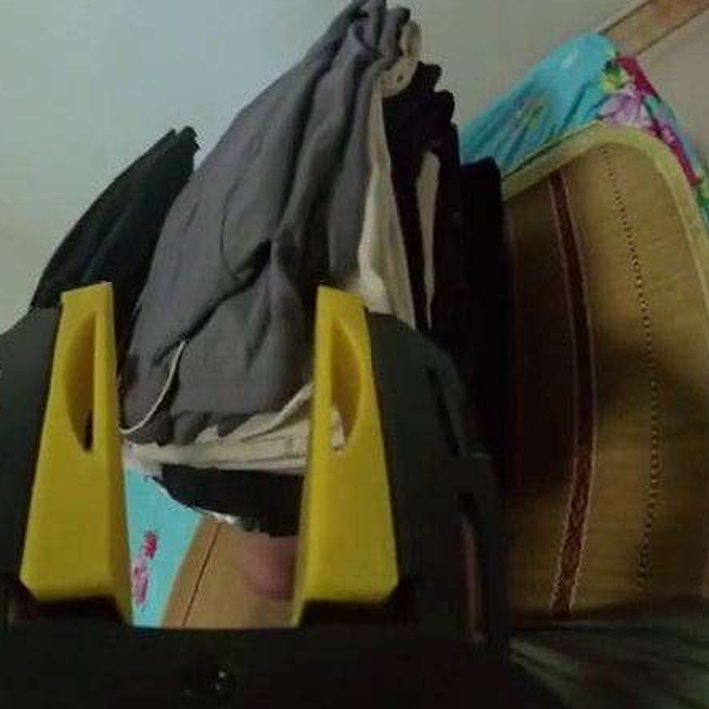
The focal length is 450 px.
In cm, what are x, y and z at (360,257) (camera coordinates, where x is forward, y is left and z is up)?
(22.6, -0.4, 4.9)

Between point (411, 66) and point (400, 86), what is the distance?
0.111ft

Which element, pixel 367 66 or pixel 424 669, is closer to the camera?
pixel 424 669

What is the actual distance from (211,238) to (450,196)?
21.3 cm

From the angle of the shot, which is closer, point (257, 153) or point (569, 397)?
point (257, 153)

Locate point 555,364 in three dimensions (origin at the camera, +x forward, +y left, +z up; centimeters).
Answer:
(40.6, -18.8, -0.9)

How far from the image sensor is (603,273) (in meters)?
0.383

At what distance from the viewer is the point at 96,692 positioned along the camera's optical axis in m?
0.037

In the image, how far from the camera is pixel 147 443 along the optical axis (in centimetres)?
30.3

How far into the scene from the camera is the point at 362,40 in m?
0.290

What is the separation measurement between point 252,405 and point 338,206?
0.372 ft

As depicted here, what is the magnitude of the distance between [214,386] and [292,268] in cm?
8.4

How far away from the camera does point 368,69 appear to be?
27.2cm

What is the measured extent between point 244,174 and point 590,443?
1.123 ft

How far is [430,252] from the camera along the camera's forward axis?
1.113 ft

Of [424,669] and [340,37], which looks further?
[340,37]

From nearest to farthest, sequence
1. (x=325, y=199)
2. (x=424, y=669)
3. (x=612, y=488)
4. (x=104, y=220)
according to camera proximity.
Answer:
(x=424, y=669) < (x=325, y=199) < (x=612, y=488) < (x=104, y=220)

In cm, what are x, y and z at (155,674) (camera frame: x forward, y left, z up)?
(4.1, 2.1, -3.8)

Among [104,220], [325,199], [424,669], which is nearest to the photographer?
[424,669]

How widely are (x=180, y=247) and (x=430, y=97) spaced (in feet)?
0.810

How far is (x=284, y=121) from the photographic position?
0.263 meters

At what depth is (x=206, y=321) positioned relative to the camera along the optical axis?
27.2cm

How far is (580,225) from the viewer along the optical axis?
0.409m
